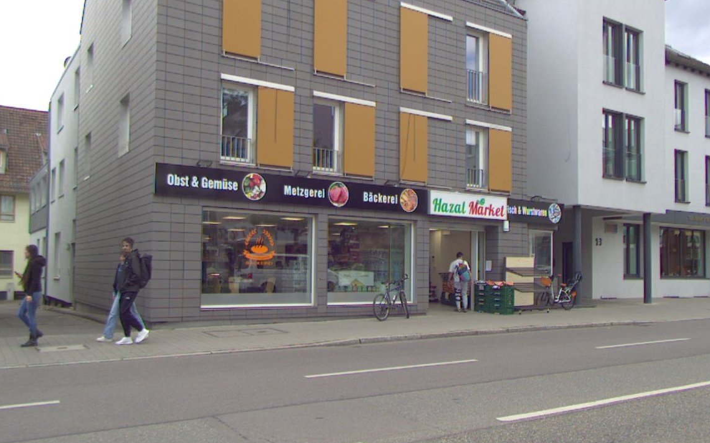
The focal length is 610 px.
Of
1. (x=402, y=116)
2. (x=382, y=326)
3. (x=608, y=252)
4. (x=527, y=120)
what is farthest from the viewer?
(x=608, y=252)

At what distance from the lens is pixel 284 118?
14.8m

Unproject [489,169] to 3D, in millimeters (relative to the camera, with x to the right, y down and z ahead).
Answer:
(4034, -1498, 18716)

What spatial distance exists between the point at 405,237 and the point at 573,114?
27.0 feet

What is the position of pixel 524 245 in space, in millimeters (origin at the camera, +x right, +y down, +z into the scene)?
(5347, 747, 19687)

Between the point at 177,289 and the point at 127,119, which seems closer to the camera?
the point at 177,289

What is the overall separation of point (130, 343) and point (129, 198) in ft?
15.7

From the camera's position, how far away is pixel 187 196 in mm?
13451

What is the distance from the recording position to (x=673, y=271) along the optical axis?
96.1 feet

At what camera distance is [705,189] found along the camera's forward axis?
31.2 metres

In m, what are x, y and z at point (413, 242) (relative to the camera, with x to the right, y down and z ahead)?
(1.61, 0.57, 17.04)

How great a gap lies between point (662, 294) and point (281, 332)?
20.2 meters

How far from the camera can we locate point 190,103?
44.6 ft

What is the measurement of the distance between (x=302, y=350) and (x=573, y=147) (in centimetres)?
1453

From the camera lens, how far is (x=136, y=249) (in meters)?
11.2

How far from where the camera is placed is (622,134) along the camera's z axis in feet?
75.4

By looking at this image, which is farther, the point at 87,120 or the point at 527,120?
the point at 527,120

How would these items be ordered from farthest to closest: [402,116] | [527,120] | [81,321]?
[527,120]
[402,116]
[81,321]

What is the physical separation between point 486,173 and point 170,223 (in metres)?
9.66

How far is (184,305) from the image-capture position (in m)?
13.3

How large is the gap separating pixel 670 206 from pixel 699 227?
4709 millimetres

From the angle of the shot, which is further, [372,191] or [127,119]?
[372,191]

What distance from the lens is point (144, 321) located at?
36.0 ft
